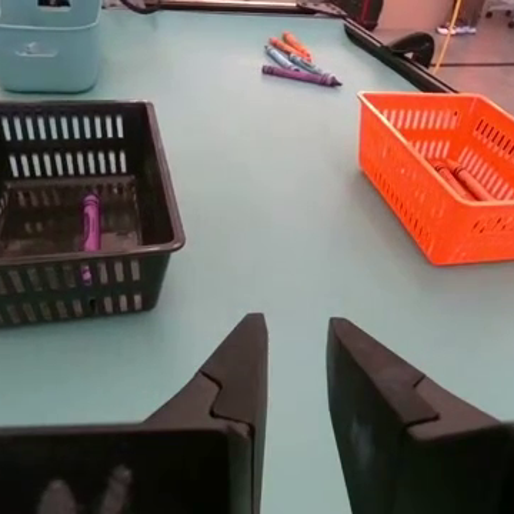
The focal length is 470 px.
Q: For the black slotted plastic bin at (x=29, y=214), what's the left/right correction for the gripper? Use a full sentence.
A: Lining my fingers up with the black slotted plastic bin at (x=29, y=214) takes a sideways move of 0.150 metres left.
Q: camera view, up or down, to get the fingers pointed at the pale teal plastic bin at (x=36, y=43)
Use a full sentence.
A: For the jaws to point directly at the pale teal plastic bin at (x=36, y=43), the camera frame direction is up.
Q: Still short of the pale teal plastic bin at (x=36, y=43) after the jaws advance 0.2 metres straight ahead? Write 1 for yes and 0 for no.
A: 1
Q: What forward advance puts the fingertips level with the black slotted plastic bin at (x=29, y=214)? Use a full sentence.
A: The approach depth from the fingertips to the black slotted plastic bin at (x=29, y=214) is about 0.180 metres.
Q: Would you say the pale teal plastic bin at (x=36, y=43) is left or right of the gripper? Use a full sentence.
A: The pale teal plastic bin at (x=36, y=43) lies to the gripper's left.
